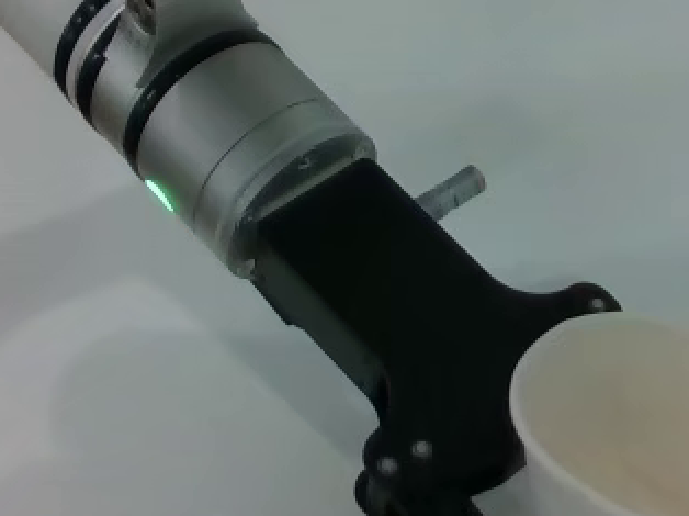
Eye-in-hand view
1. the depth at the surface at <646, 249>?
51.7 cm
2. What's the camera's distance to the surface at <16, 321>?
53.3 cm
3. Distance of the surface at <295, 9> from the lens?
72.0 cm
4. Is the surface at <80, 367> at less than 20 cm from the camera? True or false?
false
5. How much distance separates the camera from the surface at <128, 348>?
51.1 cm
